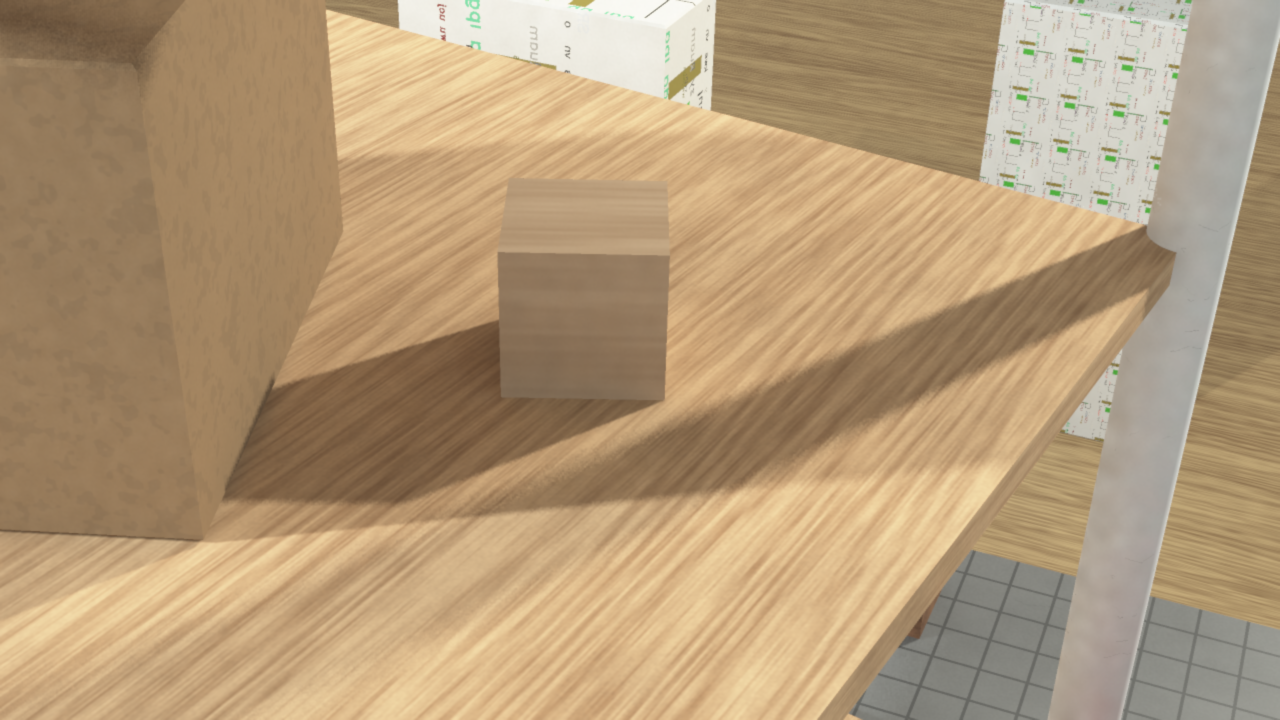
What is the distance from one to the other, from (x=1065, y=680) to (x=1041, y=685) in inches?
3.32

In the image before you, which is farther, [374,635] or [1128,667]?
[1128,667]

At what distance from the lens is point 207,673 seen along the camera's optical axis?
239 mm

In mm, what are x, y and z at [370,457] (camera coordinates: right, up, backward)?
(-46, -17, -286)

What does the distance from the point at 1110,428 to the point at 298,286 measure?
0.191m

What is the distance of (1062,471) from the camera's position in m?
2.175

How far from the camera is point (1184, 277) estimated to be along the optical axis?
0.359 metres

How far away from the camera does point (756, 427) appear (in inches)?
11.67

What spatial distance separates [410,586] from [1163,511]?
0.688 ft

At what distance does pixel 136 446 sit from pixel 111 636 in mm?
29

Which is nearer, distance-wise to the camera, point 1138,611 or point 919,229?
point 919,229

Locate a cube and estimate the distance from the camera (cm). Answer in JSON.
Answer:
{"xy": [584, 289], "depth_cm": 29.1}

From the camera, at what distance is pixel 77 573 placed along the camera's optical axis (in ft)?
0.845

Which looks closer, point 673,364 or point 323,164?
point 673,364

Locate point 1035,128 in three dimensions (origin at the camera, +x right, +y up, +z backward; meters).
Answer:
(0.487, 0.285, -2.058)

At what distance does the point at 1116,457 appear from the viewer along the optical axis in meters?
0.389

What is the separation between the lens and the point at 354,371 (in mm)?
309

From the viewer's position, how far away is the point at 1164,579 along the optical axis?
1.989 m
